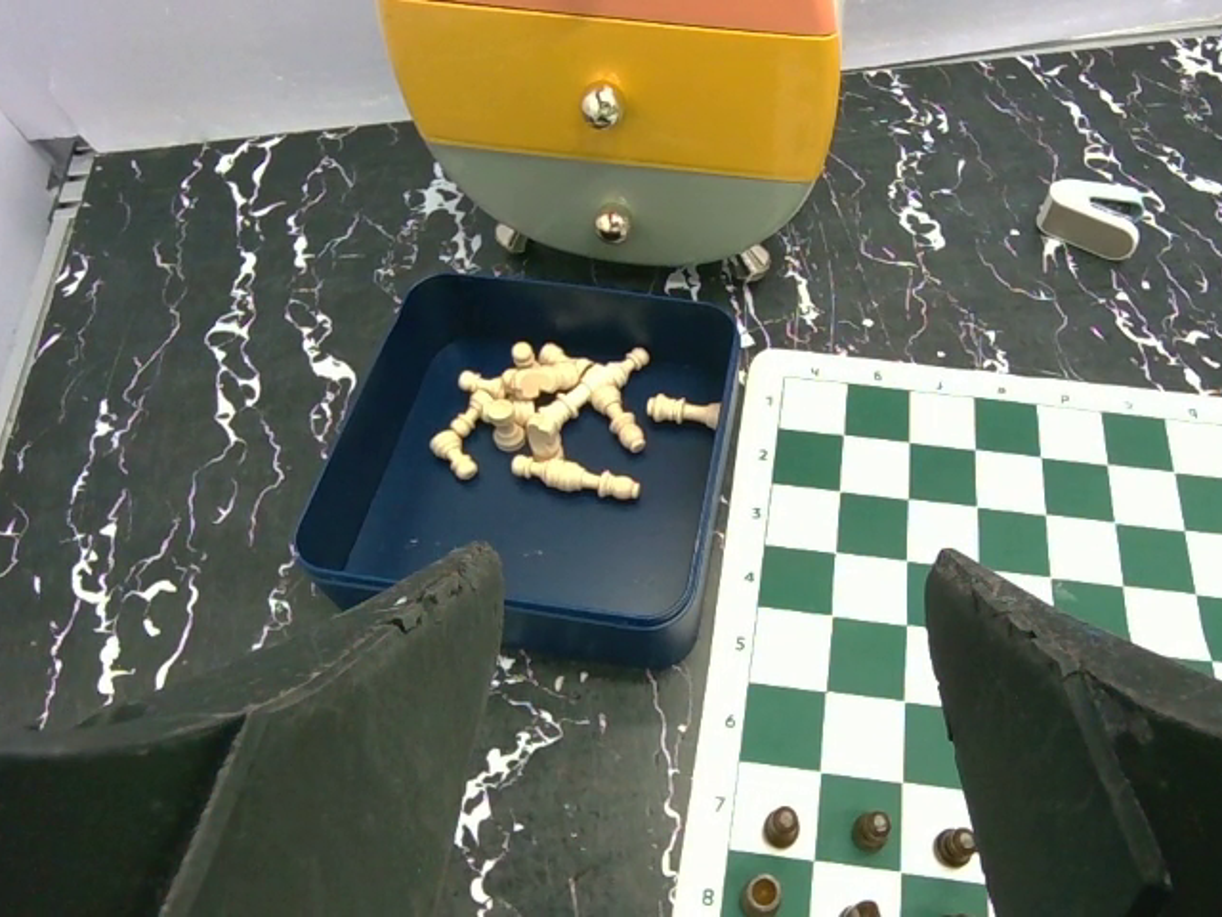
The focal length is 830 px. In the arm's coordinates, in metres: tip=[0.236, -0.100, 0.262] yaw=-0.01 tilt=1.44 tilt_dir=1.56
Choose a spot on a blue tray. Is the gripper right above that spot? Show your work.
Blue tray: at (600, 554)
Where the gripper would land: (703, 814)
Error right in the image: about -0.054 m
Error up in the image: about 0.123 m
Image right, in the arm's axes = (cos(yaw), sin(yaw)) = (cos(-0.01), sin(-0.01)) = (1.000, -0.010)
Image up, in the arm's axes = (-sin(yaw), cos(yaw)) = (0.010, 1.000)
Move = error right * image right + error up * image up = -0.054 * (1.000, -0.010) + 0.123 * (0.010, 1.000) = (-0.053, 0.124) m
Goal = tip + move = (0.236, -0.100) + (-0.053, 0.124) = (0.183, 0.024) m
Distance to move = sqrt((-0.053)^2 + 0.124^2) = 0.135 m
Lined up (within 0.02 m)? 0.135 >= 0.02, so no
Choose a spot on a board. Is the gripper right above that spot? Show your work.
Board: at (1146, 501)
Where the gripper would land: (703, 814)
Error right in the image: about 0.237 m
Error up in the image: about 0.158 m
Image right, in the arm's axes = (cos(yaw), sin(yaw)) = (cos(-0.01), sin(-0.01)) = (1.000, -0.010)
Image up, in the arm's axes = (-sin(yaw), cos(yaw)) = (0.010, 1.000)
Move = error right * image right + error up * image up = 0.237 * (1.000, -0.010) + 0.158 * (0.010, 1.000) = (0.239, 0.156) m
Goal = tip + move = (0.236, -0.100) + (0.239, 0.156) = (0.475, 0.056) m
Distance to move = sqrt(0.239^2 + 0.156^2) = 0.285 m
Lined up (within 0.02 m)? 0.285 >= 0.02, so no
